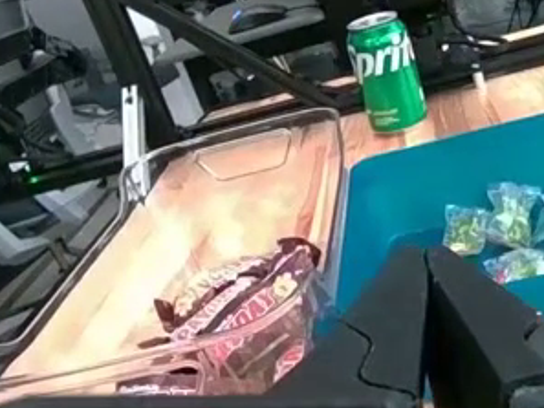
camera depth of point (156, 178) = 77.9 centimetres
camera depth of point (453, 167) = 42.3 centimetres
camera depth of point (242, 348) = 32.6 centimetres
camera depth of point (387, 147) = 61.6 centimetres
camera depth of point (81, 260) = 61.9 centimetres
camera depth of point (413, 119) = 62.5 centimetres
